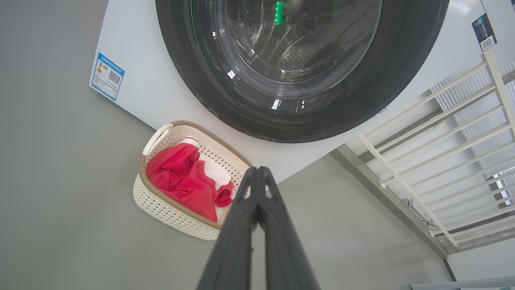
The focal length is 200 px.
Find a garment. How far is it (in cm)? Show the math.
Position in the image: (185, 173)
Endpoints: (163, 149), (214, 204)
Apparent size = √((214 - 163)² + (204 - 149)²) = 75 px
Physical size ≈ 17.6 cm
Depth = focal length × physical size / apparent size = 200 × 17.6 / 75 = 46.9 cm
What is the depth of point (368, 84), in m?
0.377
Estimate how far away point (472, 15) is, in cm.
31.4
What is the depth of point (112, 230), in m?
0.382
